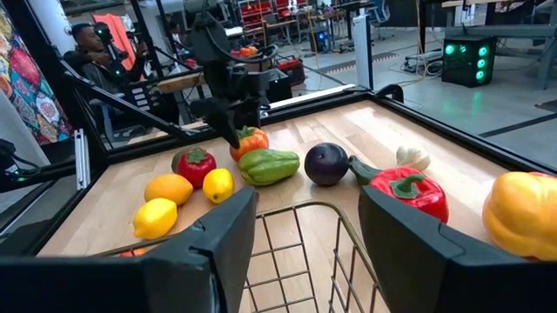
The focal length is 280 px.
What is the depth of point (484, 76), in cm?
318.0
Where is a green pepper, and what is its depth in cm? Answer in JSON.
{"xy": [267, 165], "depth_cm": 44.6}
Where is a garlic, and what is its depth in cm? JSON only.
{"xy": [412, 156], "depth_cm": 41.4}
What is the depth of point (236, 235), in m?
0.08
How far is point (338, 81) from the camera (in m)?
3.81
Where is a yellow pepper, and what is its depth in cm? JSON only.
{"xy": [519, 216], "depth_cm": 24.8}
